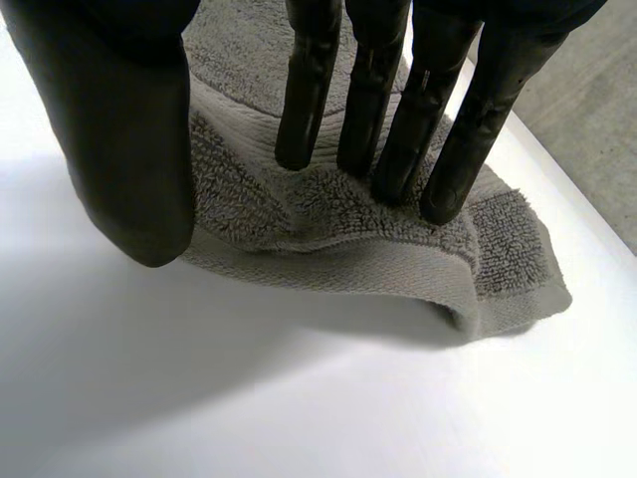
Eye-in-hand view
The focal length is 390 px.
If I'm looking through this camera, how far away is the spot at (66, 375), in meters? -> 0.122
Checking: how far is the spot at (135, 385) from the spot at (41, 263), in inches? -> 2.2
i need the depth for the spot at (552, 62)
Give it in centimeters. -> 63.6
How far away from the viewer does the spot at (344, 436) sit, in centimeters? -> 14.3
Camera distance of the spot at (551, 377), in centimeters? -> 21.5
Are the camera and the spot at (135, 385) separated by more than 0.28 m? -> No.
